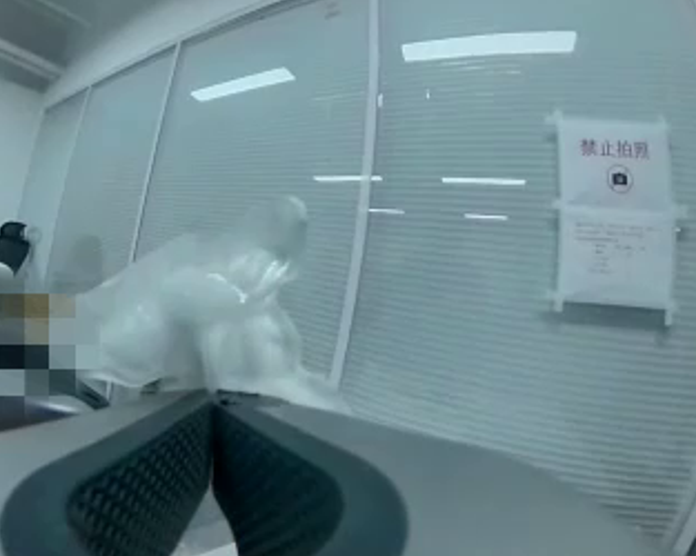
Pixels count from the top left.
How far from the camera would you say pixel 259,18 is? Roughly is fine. Roughly 122 centimeters.
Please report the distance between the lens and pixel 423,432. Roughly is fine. Roughly 95 centimeters from the viewpoint.
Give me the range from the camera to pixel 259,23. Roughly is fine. 122 centimeters or so.
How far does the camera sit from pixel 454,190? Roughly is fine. Maybe 97 centimeters.
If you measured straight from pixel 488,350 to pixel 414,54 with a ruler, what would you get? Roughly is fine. ~89 centimeters
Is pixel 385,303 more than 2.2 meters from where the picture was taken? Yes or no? no
